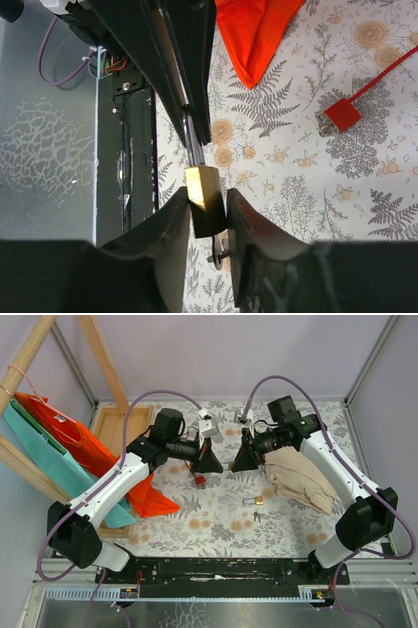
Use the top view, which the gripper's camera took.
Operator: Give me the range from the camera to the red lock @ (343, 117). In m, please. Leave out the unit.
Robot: 0.34
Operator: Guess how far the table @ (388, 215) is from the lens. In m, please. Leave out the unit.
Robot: 0.32
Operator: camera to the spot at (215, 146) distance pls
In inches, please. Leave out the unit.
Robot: 17
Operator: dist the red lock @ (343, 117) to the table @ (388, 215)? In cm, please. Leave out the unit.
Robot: 13
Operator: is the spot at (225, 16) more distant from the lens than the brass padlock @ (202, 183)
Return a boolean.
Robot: True
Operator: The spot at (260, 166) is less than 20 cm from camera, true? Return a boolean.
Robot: False
